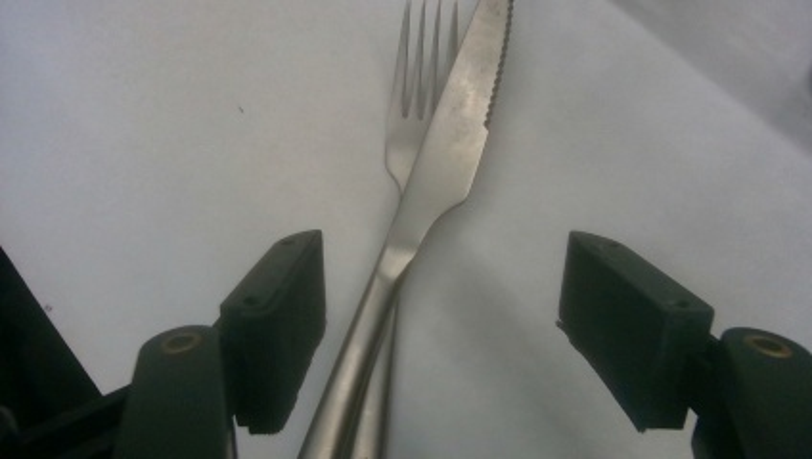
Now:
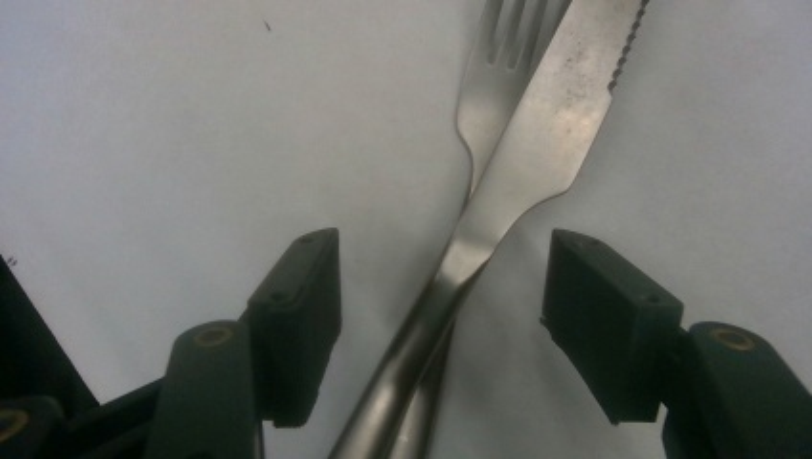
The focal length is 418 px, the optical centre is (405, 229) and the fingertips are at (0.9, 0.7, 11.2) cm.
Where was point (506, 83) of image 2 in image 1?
[419, 130]
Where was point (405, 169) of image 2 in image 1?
[349, 201]
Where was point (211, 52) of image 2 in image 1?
[199, 132]
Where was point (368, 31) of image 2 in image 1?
[316, 105]
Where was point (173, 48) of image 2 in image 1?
[169, 131]
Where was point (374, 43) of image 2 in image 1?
[320, 113]
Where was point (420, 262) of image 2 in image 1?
[365, 269]
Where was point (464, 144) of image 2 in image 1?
[393, 178]
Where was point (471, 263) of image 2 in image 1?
[401, 263]
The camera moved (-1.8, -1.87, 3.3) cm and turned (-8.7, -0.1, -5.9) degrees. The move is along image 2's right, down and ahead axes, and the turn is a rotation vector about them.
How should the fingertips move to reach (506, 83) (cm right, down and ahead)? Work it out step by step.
Same point in image 1: (419, 130)
Lens distortion: small
Without the rotation = (419, 130) rotated by (8.7, 0.1, 5.9) degrees = (434, 62)
Parallax in x = 434 - 506 = -72 px
Pixels from centre = 434 - 405 = 29 px
Depth = (focal length * move right - pixels from centre * move ahead) / parallax = (418 * (-1.8) - 29 * 3.3) / (-72) = (-752.4 - 95.7) / (-72) = -848.1 / (-72) = 11.8 cm
Right of the camera = (x - centre x) * depth / focal length = (506 - 405) * 11.8 / 418 = 2.9 cm
Down from the camera = (y - centre y) * depth / focal length = (83 - 229) * 11.8 / 418 = -4.1 cm
Offset = (right, down, depth) - fingertips = (2.9, -4.1, 11.8) - (0.9, 0.7, 11.2) = (2.0, -4.8, 0.6) cm
Between the fingers? no
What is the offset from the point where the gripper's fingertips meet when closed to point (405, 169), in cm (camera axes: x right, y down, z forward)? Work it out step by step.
Same point in image 1: (349, 201)
Lens distortion: small
Without the rotation = (349, 201) rotated by (8.7, 0.1, 5.9) degrees = (355, 130)
Parallax in x = 355 - 405 = -50 px
Pixels from centre = 355 - 405 = -50 px
Depth = (focal length * move right - pixels from centre * move ahead) / parallax = (418 * (-1.8) - (-50) * 3.3) / (-50) = (-752.4 - (-165)) / (-50) = -587.4 / (-50) = 11.7 cm
Right of the camera = (x - centre x) * depth / focal length = (405 - 405) * 11.7 / 418 = 0.0 cm
Down from the camera = (y - centre y) * depth / focal length = (169 - 229) * 11.7 / 418 = -1.7 cm
Offset = (right, down, depth) - fingertips = (0.0, -1.7, 11.7) - (0.9, 0.7, 11.2) = (-0.9, -2.4, 0.5) cm
Between the fingers? no
